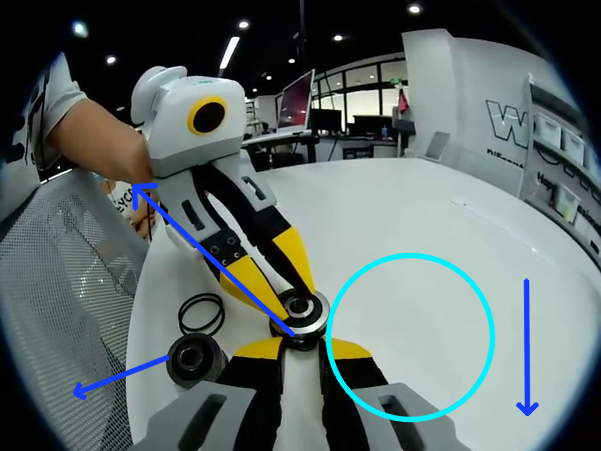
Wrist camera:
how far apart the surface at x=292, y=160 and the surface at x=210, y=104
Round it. 2.25 m
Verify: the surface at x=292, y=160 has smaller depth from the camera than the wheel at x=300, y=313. No
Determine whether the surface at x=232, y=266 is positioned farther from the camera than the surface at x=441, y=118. No
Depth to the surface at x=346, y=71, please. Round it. 3.00 m
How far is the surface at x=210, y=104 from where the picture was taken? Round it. 0.08 m
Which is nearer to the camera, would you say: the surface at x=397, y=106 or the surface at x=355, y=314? The surface at x=355, y=314
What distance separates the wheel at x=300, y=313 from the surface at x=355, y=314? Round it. 0.05 m
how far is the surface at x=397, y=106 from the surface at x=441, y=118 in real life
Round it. 0.60 m
